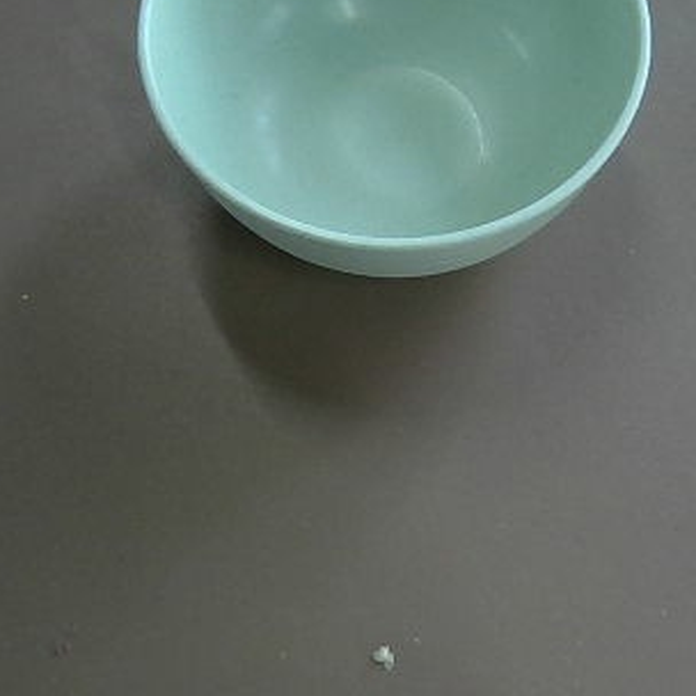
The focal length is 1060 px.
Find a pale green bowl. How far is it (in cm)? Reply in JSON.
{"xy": [394, 46], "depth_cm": 32.5}
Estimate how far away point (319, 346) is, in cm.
30.7
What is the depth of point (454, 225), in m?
0.308
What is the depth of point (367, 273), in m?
0.277
